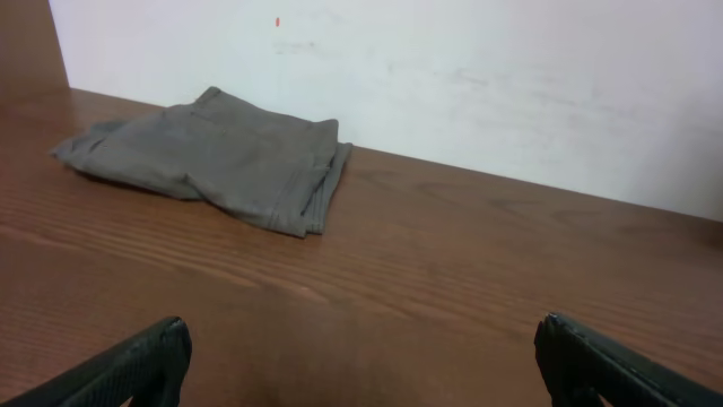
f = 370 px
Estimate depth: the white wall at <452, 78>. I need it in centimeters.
52.9 cm
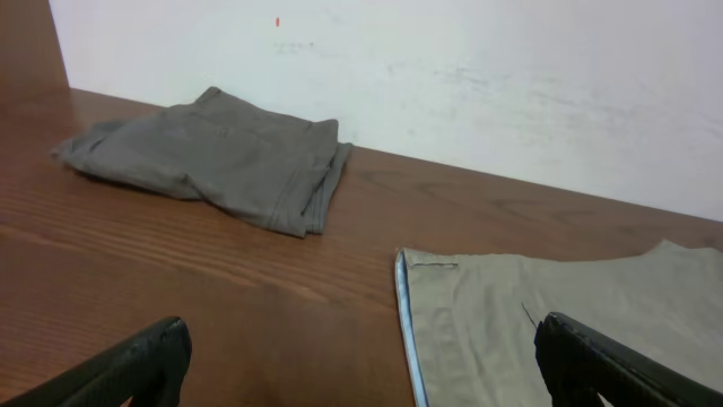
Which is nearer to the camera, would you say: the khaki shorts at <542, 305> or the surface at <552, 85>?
the khaki shorts at <542, 305>
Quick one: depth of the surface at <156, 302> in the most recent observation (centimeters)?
28.6 cm
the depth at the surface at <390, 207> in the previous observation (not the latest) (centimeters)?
46.4 cm
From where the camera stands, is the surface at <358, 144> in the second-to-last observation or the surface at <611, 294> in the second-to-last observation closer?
the surface at <611, 294> in the second-to-last observation
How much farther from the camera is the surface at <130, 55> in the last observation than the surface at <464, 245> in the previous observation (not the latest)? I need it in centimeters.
14.2 cm
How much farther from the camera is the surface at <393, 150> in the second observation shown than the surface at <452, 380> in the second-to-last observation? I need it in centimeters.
32.5 cm
